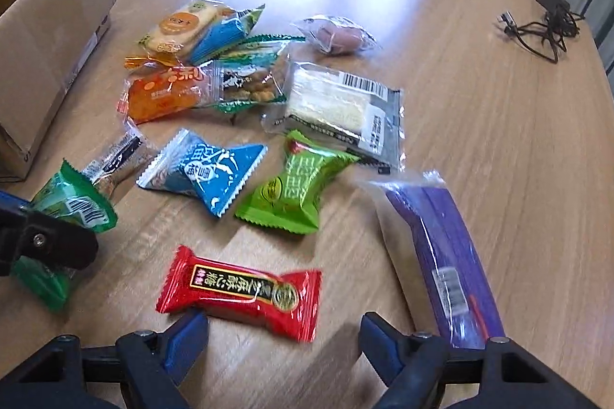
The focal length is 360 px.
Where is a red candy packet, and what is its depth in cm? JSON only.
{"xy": [282, 303], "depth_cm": 15.9}
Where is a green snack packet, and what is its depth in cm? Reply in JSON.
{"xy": [287, 201], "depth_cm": 17.4}
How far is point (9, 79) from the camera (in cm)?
14.5
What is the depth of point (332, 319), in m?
0.170
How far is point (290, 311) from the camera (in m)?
0.159
